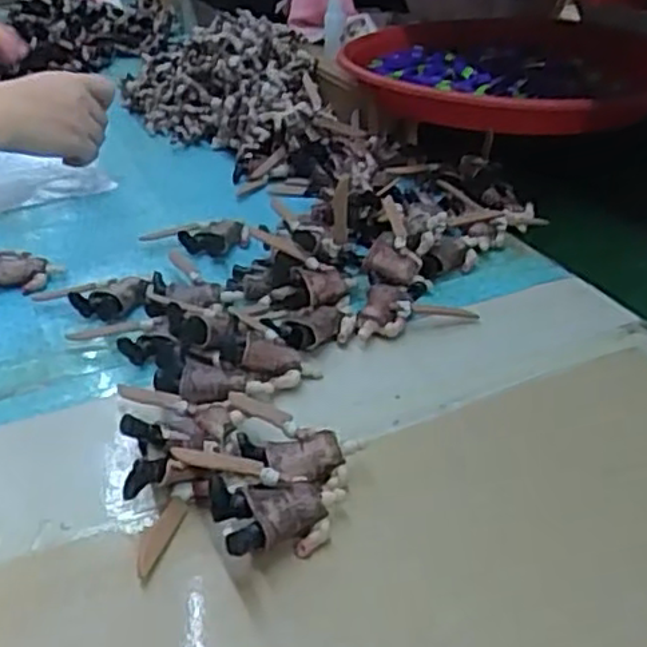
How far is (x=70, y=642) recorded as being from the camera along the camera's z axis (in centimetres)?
31.5

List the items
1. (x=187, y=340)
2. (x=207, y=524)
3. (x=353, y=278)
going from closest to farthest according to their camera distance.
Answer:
(x=207, y=524) < (x=187, y=340) < (x=353, y=278)

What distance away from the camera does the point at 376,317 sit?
0.482 m

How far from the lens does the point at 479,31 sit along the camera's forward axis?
2.525 ft

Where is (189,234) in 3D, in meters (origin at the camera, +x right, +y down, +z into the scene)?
(-0.097, -0.065, 0.584)

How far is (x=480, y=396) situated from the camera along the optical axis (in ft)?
1.427

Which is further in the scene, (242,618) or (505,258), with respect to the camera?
(505,258)

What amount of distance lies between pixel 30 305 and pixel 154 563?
263 mm

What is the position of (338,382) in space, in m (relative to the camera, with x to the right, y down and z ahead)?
(0.009, 0.034, 0.457)

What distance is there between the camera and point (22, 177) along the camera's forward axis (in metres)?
0.723

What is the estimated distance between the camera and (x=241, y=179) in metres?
0.703

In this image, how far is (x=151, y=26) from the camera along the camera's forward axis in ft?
3.530

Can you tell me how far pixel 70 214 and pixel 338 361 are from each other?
320 millimetres

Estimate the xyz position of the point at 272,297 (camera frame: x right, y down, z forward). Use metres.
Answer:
(-0.033, -0.017, 0.516)

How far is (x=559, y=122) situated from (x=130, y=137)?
0.449m

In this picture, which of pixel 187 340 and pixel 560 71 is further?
pixel 560 71

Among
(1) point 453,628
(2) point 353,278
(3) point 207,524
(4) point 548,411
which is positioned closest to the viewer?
(1) point 453,628

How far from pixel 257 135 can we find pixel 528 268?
0.277 metres

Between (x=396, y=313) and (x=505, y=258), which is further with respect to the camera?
(x=505, y=258)

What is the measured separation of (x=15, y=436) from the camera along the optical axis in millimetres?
428

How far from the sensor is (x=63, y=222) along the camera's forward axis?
65.8 cm

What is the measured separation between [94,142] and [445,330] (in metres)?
0.366

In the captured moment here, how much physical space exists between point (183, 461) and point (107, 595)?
6.3 cm
